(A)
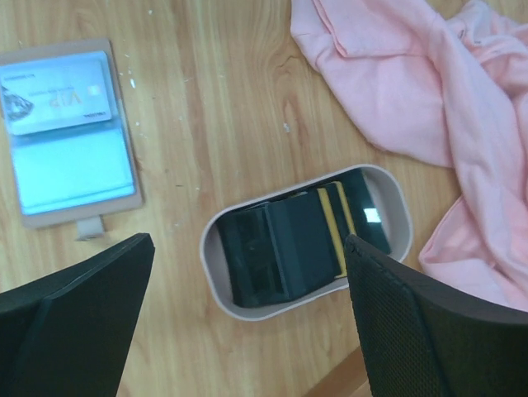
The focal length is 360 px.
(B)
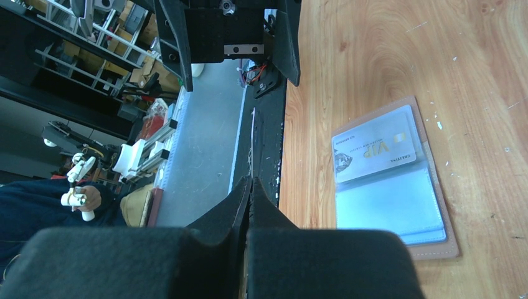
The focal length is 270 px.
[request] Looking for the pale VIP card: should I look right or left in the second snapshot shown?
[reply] Right
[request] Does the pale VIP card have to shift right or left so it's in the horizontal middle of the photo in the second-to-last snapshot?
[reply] Right
